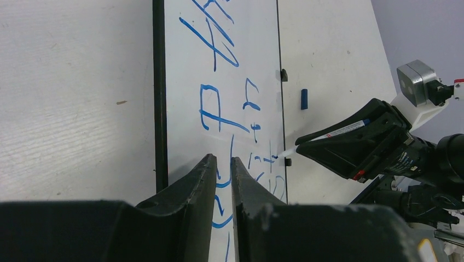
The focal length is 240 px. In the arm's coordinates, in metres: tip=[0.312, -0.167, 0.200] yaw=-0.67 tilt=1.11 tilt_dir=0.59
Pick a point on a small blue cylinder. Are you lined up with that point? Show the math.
Small blue cylinder: at (304, 99)
Spot straight below the gripper: (150, 162)
Gap right in the image: about 0.283 m
Gap up in the image: about 0.128 m
Image right, in the arm's axes = (cos(yaw), sin(yaw)) = (cos(-0.67), sin(-0.67)) = (0.784, -0.621)
Image up, in the arm's axes = (-sin(yaw), cos(yaw)) = (0.621, 0.784)
Move = gap right * image right + gap up * image up = 0.283 * (0.784, -0.621) + 0.128 * (0.621, 0.784) = (0.301, -0.075) m
New position = tip + move = (0.312, -0.167) + (0.301, -0.075) = (0.613, -0.242) m
Distance to move = sqrt(0.301^2 + (-0.075)^2) = 0.310 m
Lined up (within 0.02 m)? 0.310 >= 0.02, so no
